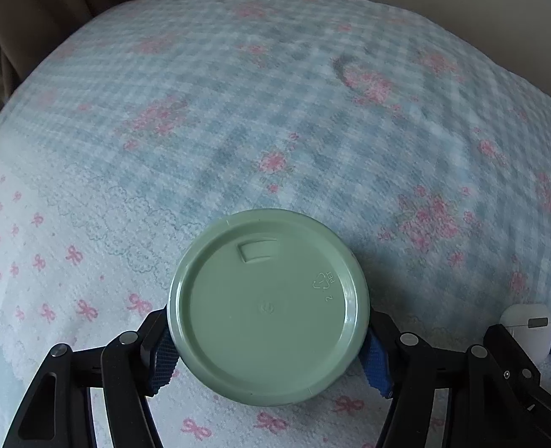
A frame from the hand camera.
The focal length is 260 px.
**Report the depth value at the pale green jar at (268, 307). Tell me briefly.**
8.0 cm or so.

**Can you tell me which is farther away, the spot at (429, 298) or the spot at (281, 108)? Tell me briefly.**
Probably the spot at (281, 108).

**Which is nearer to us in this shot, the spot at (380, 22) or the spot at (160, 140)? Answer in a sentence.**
The spot at (160, 140) sits closer.

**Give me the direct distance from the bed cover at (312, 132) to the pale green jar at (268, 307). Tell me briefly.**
Somewhere around 11.0 cm.

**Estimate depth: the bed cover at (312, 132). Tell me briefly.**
14.9 cm or so.

